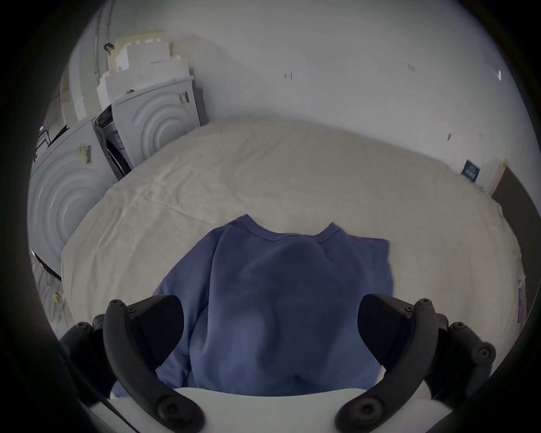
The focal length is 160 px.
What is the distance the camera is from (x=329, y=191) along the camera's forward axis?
32.4 cm

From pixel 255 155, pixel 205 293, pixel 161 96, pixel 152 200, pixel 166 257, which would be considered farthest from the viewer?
pixel 161 96

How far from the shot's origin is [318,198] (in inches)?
12.19

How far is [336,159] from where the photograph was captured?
42.6 centimetres

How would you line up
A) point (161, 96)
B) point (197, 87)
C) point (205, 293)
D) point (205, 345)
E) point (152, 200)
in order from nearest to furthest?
point (205, 345) → point (205, 293) → point (152, 200) → point (161, 96) → point (197, 87)

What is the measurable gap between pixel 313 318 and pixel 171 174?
48.9 centimetres

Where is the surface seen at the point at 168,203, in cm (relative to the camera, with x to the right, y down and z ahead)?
(-23.6, -3.1, 32.0)

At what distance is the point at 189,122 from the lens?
80.8 centimetres

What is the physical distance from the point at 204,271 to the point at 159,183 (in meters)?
0.341

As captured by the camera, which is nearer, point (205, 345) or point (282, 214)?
point (205, 345)

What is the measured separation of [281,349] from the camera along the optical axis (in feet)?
0.419

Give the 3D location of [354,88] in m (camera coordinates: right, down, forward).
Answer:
(0.417, -0.641, 0.556)

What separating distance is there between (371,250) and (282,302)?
0.505ft

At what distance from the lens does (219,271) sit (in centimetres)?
19.0

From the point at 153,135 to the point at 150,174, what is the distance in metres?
0.403

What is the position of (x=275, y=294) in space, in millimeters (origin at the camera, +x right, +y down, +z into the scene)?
(5, 88, 170)

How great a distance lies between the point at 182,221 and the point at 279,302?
0.234 m

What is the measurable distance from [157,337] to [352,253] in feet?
0.747

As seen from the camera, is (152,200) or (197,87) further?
(197,87)

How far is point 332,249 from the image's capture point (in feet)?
0.704

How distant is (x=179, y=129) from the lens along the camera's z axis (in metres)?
0.757

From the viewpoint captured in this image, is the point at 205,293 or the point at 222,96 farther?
the point at 222,96

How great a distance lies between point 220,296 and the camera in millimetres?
158
